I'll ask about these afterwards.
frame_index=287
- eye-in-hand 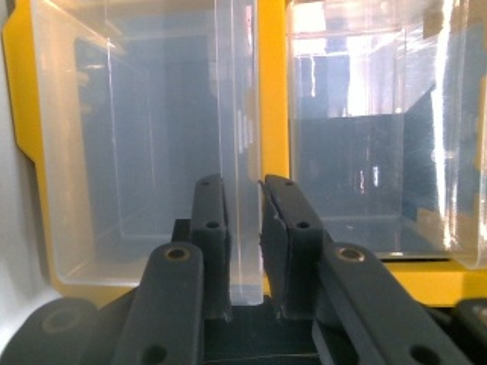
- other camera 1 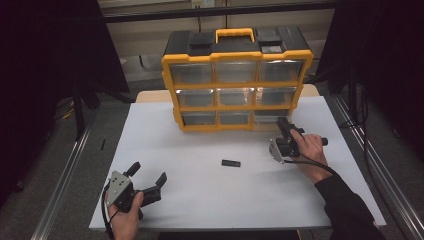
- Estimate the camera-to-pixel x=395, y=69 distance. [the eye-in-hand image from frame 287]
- 7.6 in
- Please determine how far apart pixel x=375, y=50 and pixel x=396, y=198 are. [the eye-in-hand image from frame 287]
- 3.4 in
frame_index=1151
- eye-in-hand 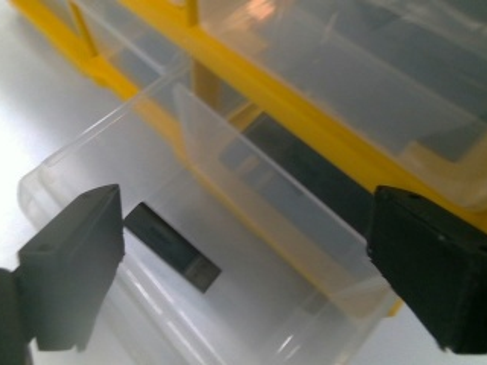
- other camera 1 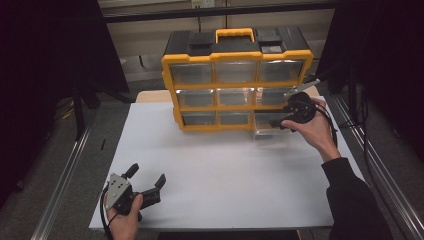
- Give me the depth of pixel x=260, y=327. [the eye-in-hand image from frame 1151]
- 7.5 in
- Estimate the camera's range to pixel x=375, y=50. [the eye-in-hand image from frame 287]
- 7.6 in
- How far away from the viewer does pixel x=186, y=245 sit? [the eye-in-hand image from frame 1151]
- 7.0 in
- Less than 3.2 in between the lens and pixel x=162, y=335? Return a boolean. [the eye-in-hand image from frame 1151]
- False
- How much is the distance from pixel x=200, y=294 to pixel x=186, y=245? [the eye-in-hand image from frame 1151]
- 1.5 in
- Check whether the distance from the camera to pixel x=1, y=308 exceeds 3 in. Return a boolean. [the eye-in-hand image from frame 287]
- True
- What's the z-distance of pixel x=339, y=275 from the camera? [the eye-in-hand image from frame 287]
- 2.6 in
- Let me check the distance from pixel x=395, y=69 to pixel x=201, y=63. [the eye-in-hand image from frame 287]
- 4.6 in
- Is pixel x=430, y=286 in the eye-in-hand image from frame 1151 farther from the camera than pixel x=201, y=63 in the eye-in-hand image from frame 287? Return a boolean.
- False
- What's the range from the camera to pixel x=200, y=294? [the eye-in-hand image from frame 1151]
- 7.8 in
